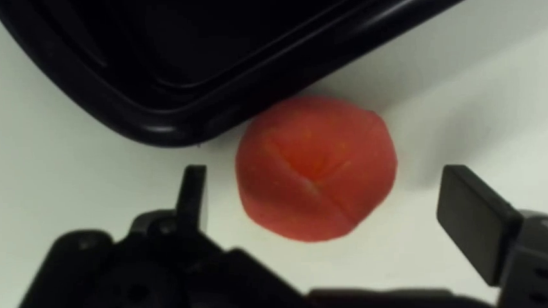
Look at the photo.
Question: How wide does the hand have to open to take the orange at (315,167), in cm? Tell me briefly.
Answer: About 4.9 cm, judging by the image.

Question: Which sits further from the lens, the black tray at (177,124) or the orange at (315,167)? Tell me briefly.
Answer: The black tray is deeper.

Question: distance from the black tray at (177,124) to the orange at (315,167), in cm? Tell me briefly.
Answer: approx 5.3 cm

